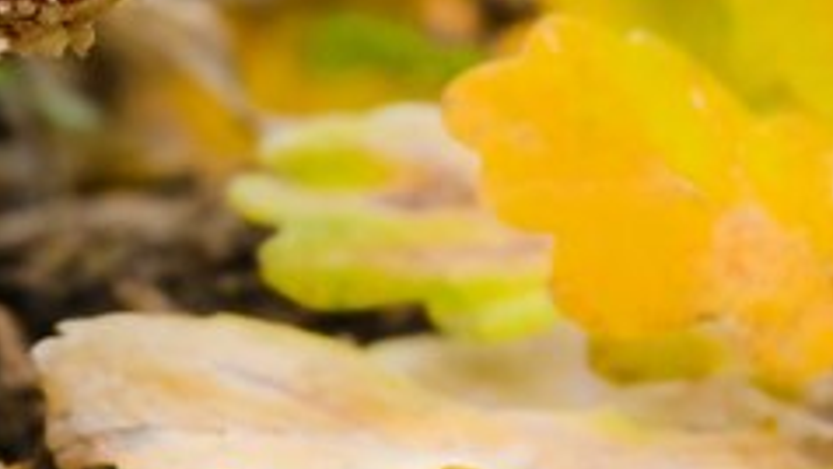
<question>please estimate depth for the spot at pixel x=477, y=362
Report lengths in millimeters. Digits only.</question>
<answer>409</answer>
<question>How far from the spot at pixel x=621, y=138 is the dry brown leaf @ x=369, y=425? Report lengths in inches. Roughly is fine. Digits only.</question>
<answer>2</answer>
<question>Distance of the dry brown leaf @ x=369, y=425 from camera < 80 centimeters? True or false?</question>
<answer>true</answer>
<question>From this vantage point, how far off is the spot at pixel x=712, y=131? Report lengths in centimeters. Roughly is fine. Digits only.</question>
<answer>37</answer>
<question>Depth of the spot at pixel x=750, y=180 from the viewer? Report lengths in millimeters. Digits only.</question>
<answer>365</answer>
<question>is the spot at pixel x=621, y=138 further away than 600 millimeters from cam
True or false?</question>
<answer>false</answer>
